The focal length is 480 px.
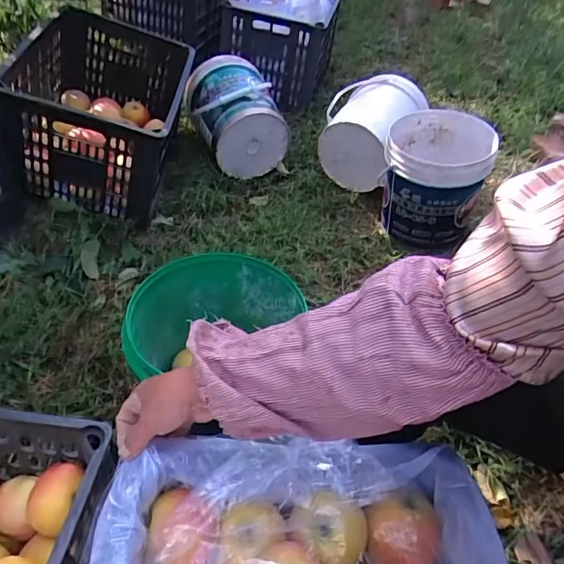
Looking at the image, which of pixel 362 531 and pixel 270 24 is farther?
pixel 270 24

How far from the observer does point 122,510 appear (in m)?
0.434

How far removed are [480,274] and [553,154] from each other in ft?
4.170

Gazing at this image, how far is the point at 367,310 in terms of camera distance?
370 millimetres

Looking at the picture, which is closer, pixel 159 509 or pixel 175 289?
pixel 159 509

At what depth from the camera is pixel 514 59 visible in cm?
179.0

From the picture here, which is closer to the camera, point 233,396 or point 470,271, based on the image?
point 470,271

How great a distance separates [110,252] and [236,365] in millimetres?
727

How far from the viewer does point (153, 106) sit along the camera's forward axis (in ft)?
4.604

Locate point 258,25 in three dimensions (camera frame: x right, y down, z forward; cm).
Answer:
(-6.7, -72.7, 136.2)

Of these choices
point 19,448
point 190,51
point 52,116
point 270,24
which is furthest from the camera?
point 270,24

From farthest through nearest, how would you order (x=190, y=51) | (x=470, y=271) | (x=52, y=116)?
1. (x=190, y=51)
2. (x=52, y=116)
3. (x=470, y=271)

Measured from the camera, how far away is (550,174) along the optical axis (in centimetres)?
29.9

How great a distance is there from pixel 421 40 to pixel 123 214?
1507 mm

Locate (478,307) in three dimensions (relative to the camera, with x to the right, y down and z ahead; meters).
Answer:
(0.126, 0.016, 0.306)

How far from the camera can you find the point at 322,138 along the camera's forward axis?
1.235m

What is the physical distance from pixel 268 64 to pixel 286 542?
132.4cm

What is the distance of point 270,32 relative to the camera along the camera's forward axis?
4.501 feet

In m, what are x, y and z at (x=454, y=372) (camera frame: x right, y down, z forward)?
(0.119, 0.062, 0.331)

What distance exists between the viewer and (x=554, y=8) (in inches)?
84.67

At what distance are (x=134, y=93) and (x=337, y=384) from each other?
1.256 m

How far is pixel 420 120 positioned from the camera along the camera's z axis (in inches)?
43.80

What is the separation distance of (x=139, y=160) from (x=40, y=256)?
0.282 m
